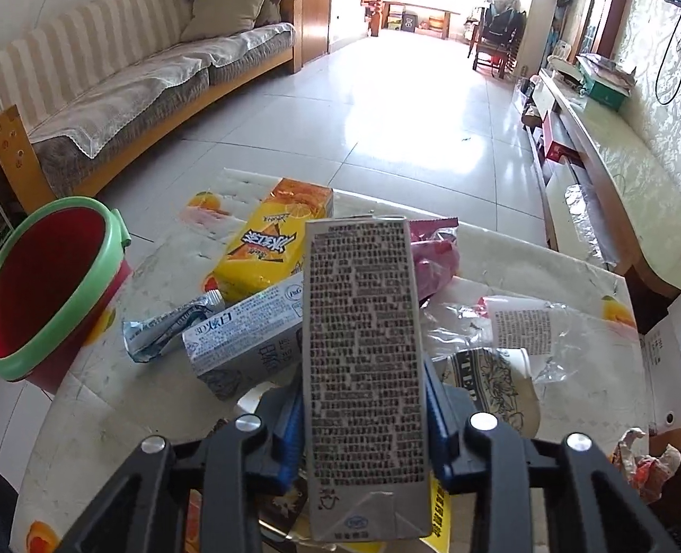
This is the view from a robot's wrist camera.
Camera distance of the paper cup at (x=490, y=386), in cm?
The paper cup at (x=490, y=386) sits about 17.8 cm away.
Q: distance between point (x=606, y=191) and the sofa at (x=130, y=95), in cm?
About 148.7 cm.
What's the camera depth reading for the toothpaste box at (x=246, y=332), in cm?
About 19.5 cm from the camera.
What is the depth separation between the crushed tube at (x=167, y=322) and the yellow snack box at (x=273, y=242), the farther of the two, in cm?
by 3.7 cm
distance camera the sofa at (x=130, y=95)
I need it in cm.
Close to 84.8 cm.
